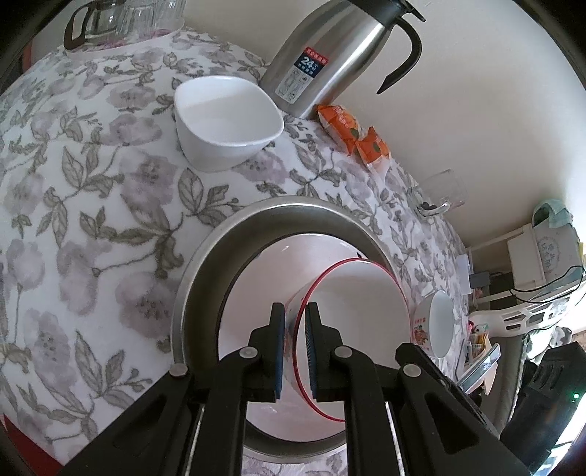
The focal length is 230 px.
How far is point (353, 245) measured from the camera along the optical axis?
21.5cm

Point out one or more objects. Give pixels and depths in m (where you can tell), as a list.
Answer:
- counter [91,183]
- plain white square-mouthed bowl [226,125]: 0.242 m
- wide round stainless-steel basin [204,264]: 0.137 m
- black handle [415,50]
- red-rimmed white bowl [359,311]: 0.171 m

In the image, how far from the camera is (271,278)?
15.6cm

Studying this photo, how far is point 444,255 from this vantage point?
467 millimetres

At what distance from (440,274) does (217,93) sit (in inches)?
20.90

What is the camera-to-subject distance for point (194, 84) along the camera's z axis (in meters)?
0.167

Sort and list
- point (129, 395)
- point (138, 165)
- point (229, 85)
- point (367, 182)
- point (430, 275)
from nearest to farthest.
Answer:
point (129, 395)
point (138, 165)
point (229, 85)
point (367, 182)
point (430, 275)

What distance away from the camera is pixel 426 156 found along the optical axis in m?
0.455

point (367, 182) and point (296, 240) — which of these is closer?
point (296, 240)

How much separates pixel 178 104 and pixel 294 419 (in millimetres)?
277

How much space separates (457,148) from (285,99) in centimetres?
42.9

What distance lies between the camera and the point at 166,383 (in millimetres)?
58

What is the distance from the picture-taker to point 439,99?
0.318m

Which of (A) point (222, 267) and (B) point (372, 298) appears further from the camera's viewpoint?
(B) point (372, 298)

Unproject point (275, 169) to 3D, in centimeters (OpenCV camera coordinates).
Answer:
(-2.1, -10.1, 26.3)

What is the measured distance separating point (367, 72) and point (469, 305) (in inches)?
27.26

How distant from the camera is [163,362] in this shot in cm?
14.8

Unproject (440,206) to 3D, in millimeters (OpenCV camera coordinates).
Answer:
(282, -86, 353)
